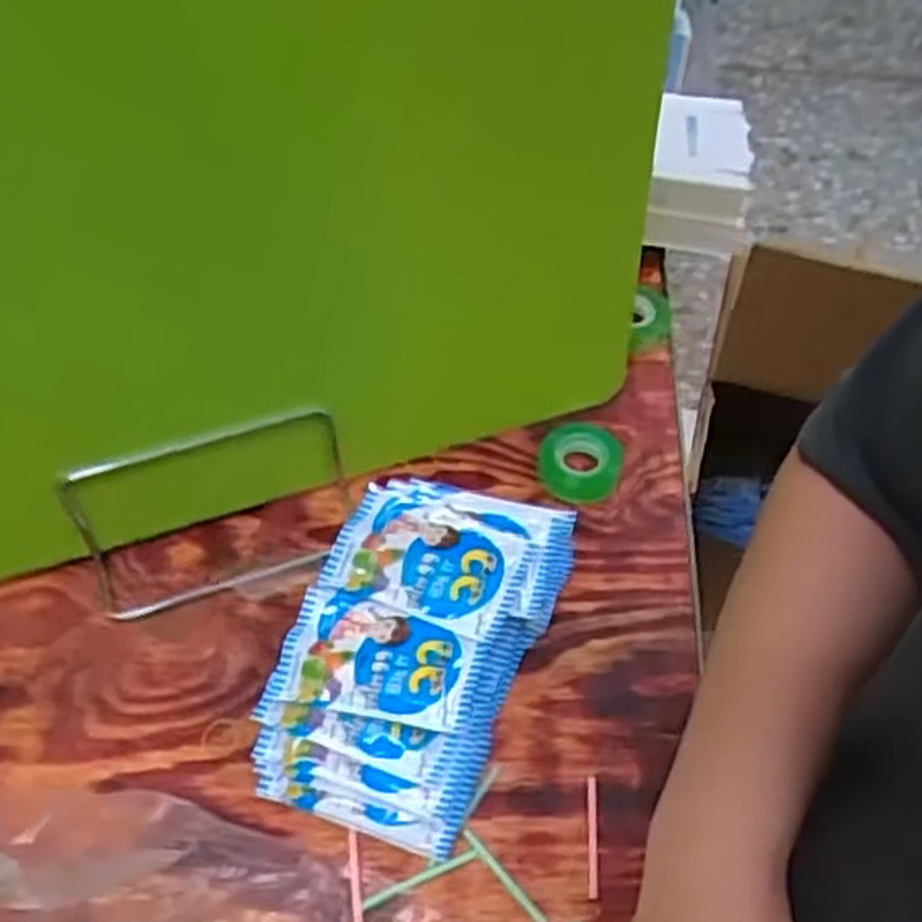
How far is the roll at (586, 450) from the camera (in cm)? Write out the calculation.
Edge pixels: (536, 462), (623, 462)
True size ≈ 5.5 cm
Size in pixels = 623 - 536 = 87 px
Focal length ≈ 1050 px
Distance from the camera = focal length · true size / size in pixels = 1050 · 5.5 / 87 = 66.4 cm
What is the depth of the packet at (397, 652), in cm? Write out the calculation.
Edge pixels: (282, 643), (496, 682)
True size ≈ 11.1 cm
Size in pixels = √((496 - 282)² + (682 - 643)²) = 218 px
Distance from the camera = focal length · true size / size in pixels = 1050 · 11.1 / 218 = 53.5 cm
